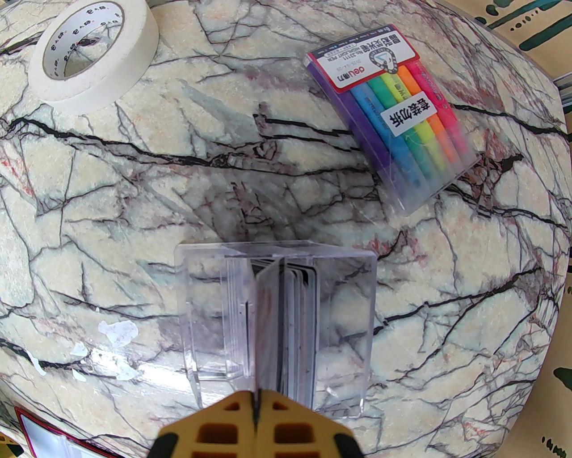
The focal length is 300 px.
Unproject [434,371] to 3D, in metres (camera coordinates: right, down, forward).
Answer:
(0.159, 0.126, 0.211)

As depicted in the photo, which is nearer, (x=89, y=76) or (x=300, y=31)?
(x=89, y=76)

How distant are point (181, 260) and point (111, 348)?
3.92 inches

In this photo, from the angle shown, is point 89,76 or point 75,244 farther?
point 75,244

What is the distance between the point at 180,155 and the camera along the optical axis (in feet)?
0.665

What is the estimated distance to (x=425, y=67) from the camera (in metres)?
0.201

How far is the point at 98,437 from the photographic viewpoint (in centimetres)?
21.3

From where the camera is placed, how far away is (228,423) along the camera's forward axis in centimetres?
6.6

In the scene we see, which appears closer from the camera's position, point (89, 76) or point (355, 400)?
point (89, 76)

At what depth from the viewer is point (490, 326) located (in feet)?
0.689

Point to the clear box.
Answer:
[353,313]

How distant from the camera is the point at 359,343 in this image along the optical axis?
20.9 cm

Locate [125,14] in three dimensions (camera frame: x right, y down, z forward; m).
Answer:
(-0.101, -0.166, 0.163)

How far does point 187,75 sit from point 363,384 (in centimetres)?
28.1

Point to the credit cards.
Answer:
[290,322]

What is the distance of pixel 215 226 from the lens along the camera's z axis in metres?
0.205

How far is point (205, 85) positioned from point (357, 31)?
0.138 metres

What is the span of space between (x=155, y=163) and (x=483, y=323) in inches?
12.53

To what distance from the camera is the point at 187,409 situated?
210 mm
